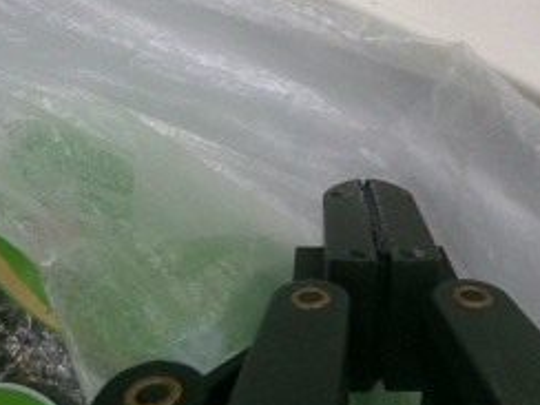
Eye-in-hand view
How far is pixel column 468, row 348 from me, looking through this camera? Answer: 5.9 centimeters
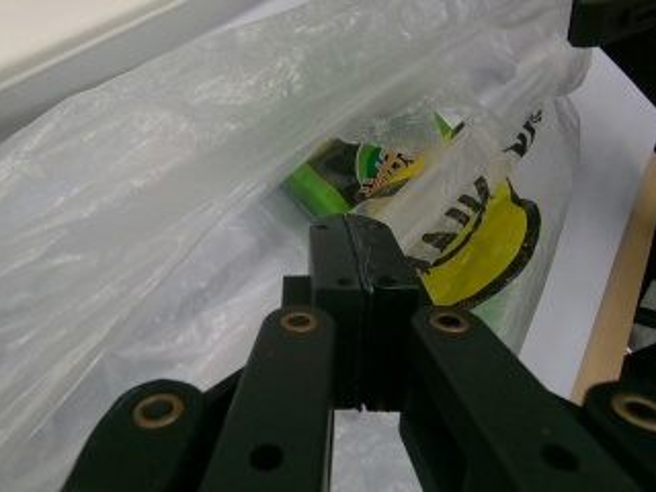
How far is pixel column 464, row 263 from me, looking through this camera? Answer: 19.8 centimeters
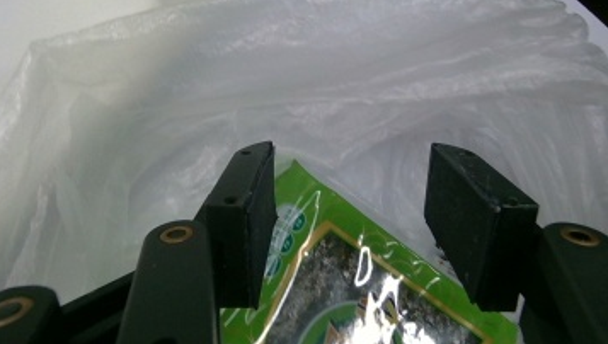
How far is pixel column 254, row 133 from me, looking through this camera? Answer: 16.6 centimeters
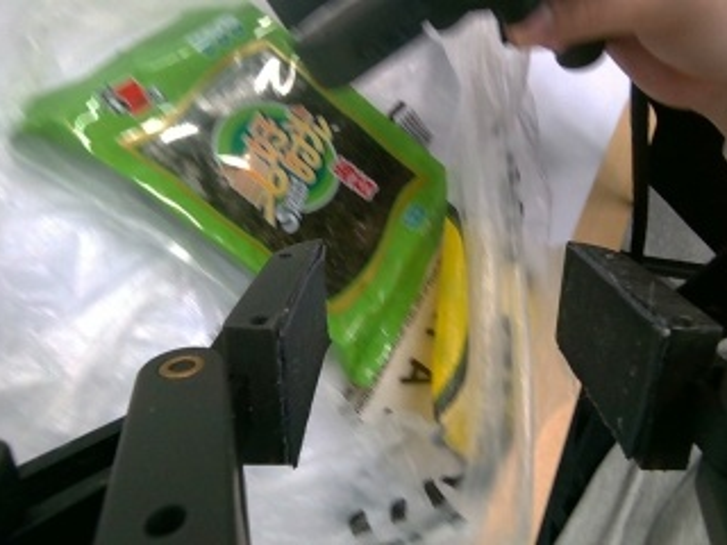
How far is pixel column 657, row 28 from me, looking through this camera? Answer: 17.1 centimeters
